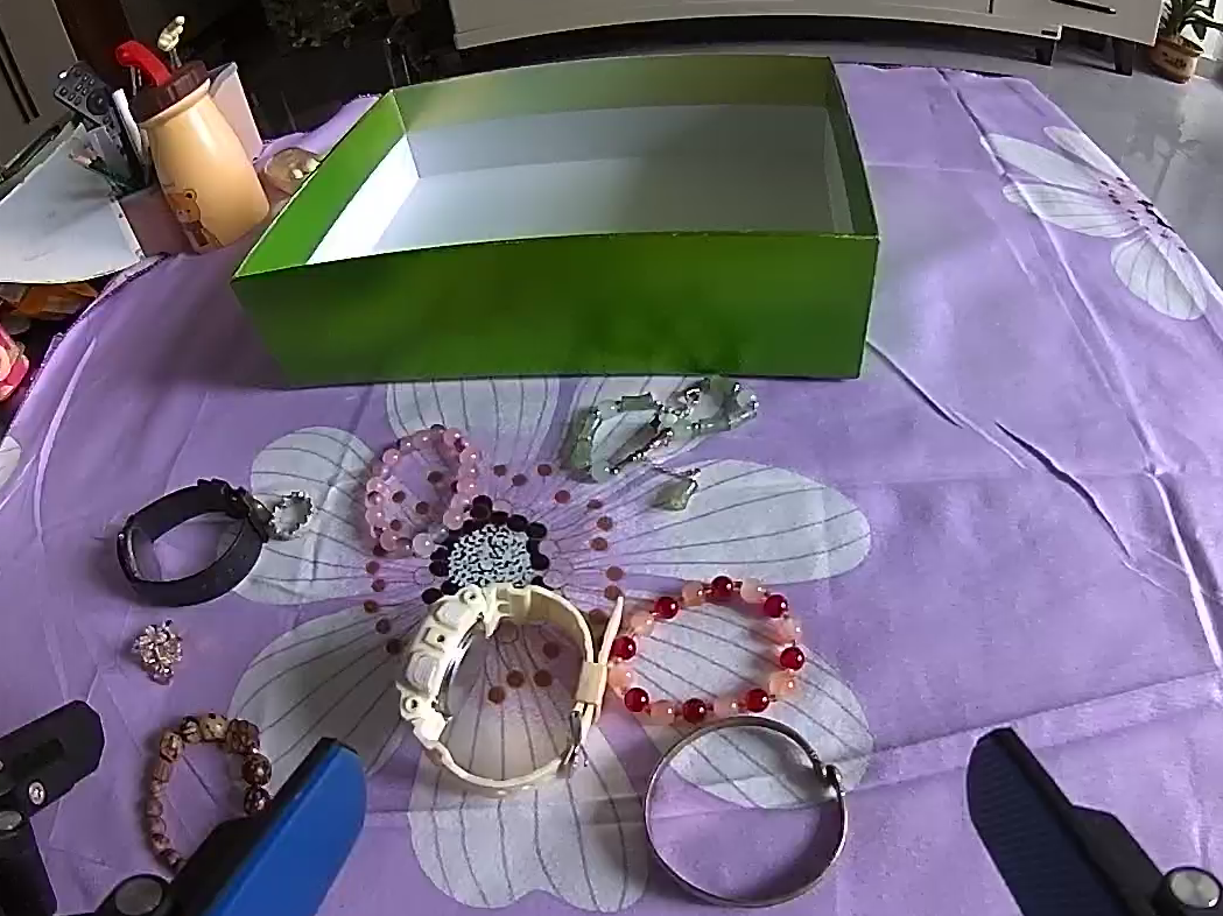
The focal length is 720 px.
> Give me the depth of the black watch seen at (x=258, y=520). In metres, please. Roughly is fine. Digits only.
0.27
> What gripper opening do I need for the cream watch seen at (x=445, y=636)? In metres, please. Roughly is fine. Digits only.
0.06
> I need to know which is nearer the camera, the cream watch seen at (x=445, y=636) or the brown lid seen at (x=192, y=78).
cream watch
